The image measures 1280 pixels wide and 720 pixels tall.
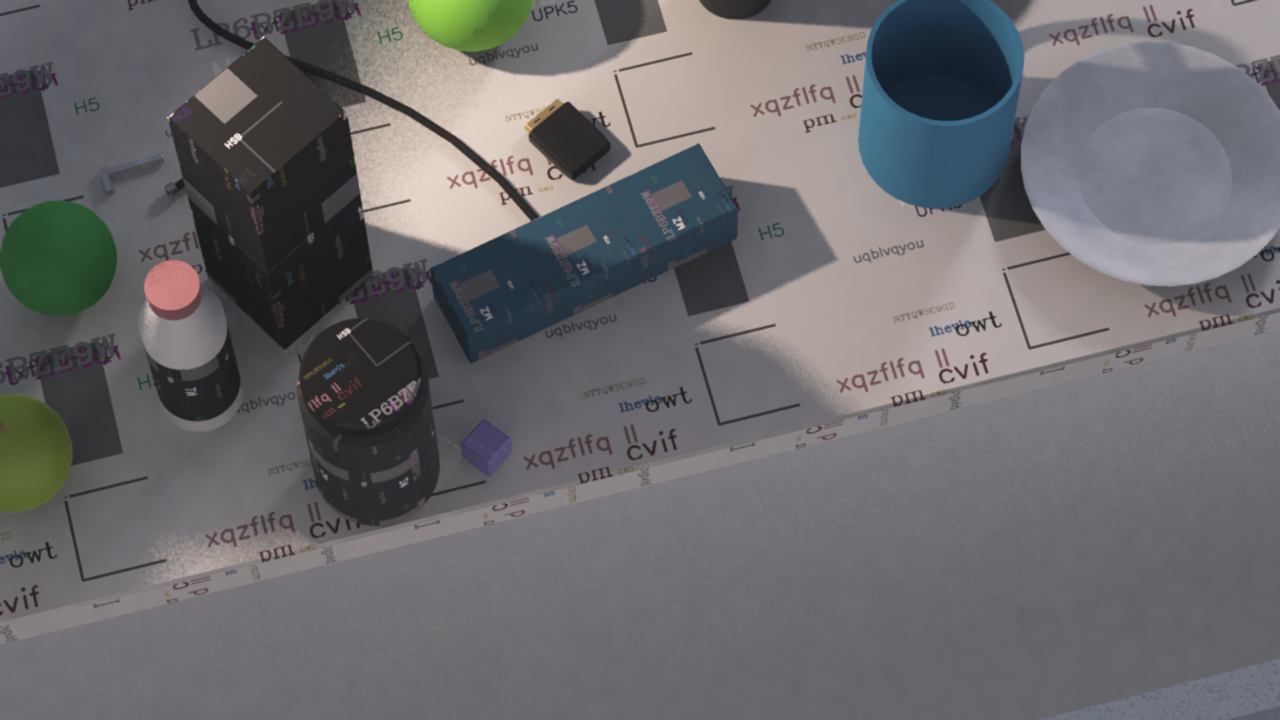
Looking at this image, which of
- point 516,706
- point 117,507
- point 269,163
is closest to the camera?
point 269,163

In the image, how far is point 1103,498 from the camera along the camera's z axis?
2.85 metres

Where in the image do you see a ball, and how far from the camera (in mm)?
[58, 258], 2190 mm

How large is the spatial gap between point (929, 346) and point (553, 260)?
0.22 meters

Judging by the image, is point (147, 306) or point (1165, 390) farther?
point (1165, 390)

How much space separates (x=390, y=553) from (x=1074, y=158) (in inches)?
29.83

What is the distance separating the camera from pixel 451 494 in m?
2.20

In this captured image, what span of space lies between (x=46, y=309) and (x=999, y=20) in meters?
0.57

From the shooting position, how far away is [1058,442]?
287.0 cm

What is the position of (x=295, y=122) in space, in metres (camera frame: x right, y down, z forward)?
(-0.184, -0.127, 2.072)

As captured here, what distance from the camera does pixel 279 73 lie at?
6.837ft

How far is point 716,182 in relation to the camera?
7.326 ft

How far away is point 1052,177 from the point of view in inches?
89.12

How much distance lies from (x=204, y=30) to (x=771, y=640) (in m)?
0.72

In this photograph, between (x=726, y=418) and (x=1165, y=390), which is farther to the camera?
(x=1165, y=390)

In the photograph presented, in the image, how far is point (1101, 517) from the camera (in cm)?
284.5

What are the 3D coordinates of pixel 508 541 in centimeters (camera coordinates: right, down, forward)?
(-9.6, 13.3, 284.1)

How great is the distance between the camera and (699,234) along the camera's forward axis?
223.1 cm

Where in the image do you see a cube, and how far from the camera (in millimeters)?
(486,447), 2186 millimeters
